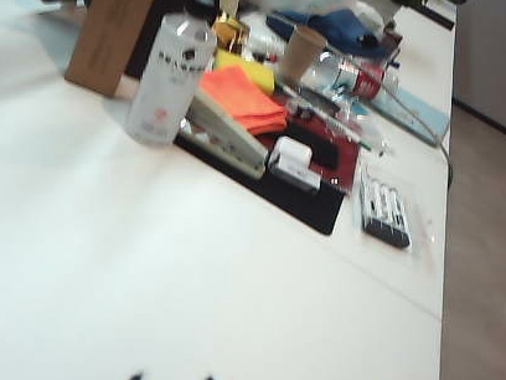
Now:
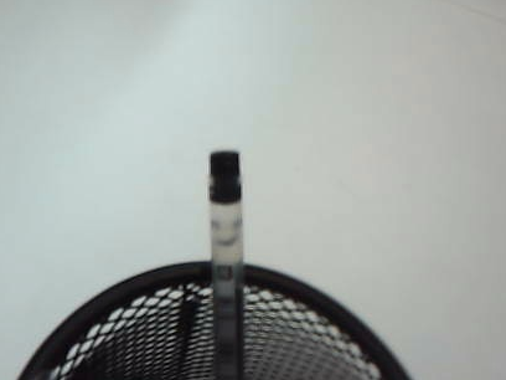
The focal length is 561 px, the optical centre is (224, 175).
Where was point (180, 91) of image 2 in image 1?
[137, 293]
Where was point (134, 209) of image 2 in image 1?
[97, 377]
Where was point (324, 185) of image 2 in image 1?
[221, 378]
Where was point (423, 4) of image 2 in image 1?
[311, 249]
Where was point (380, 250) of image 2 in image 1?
out of view
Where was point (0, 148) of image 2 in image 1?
[17, 320]
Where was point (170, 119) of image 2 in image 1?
[128, 314]
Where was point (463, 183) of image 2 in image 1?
out of view
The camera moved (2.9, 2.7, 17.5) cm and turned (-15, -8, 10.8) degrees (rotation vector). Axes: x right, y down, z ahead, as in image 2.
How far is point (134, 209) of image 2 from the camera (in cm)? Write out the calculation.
Match in image 1: (97, 377)
Lens distortion: small
With the camera's turn undone = (97, 377) rotated by (15, 8, -10.8) degrees = (206, 232)
Disparity in x = 206 − 134 = 72 px
Pixels from centre = 206 − 224 = -18 px
Depth = (focal length × move right − pixels from centre × move ahead) / disparity = (561 × 2.9 − (-18) × 17.5) / 72 = (1626.9 − (-315)) / 72 = 1941.9 / 72 = 27.0 cm
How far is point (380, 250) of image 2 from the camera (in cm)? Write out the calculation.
Match in image 1: out of view, so can't triangulate
Depth ≈ 28.1 cm
